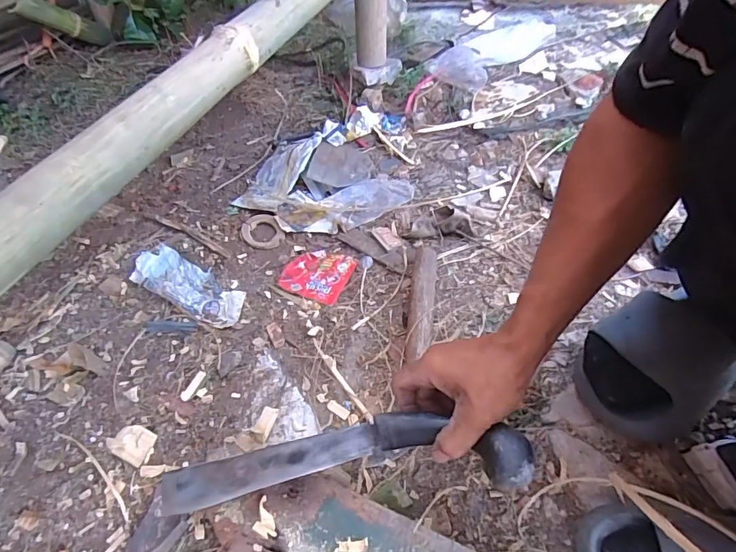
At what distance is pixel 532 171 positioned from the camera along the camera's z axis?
860 millimetres

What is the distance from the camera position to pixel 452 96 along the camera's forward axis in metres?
1.06

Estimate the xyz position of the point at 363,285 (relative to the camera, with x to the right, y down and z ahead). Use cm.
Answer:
(-0.9, 1.4, 69.7)

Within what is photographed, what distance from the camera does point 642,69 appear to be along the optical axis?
0.33 m

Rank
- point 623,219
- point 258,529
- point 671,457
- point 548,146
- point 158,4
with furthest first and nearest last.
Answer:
point 158,4 → point 548,146 → point 671,457 → point 258,529 → point 623,219

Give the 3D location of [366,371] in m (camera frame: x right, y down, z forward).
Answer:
(-0.004, 0.125, 0.598)

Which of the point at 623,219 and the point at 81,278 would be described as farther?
the point at 81,278

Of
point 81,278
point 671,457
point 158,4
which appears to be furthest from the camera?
point 158,4

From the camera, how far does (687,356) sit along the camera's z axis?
525mm

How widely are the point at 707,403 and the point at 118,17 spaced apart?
5.169 feet

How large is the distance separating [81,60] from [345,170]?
893mm

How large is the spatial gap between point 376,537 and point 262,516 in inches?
4.32

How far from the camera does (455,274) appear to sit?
70.5 centimetres

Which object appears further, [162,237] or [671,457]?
[162,237]

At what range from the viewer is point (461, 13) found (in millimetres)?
1356

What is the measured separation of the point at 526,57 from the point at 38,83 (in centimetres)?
127.6

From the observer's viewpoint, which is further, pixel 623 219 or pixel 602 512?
pixel 602 512

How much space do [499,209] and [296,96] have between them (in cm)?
56.1

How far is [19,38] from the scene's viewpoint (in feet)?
3.71

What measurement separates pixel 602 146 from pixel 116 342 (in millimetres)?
633

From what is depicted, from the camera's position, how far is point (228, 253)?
72.9 centimetres

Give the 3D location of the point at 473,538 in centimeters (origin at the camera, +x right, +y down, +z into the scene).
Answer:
(10.4, 26.5, 47.1)

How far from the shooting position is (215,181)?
854 millimetres
